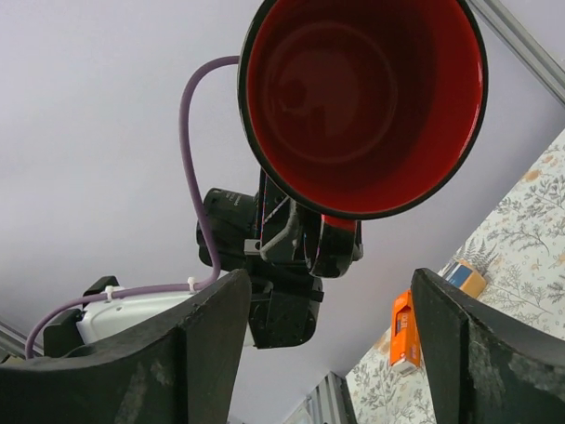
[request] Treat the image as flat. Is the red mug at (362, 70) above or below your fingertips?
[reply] Above.
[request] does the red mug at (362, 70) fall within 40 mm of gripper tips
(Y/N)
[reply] N.
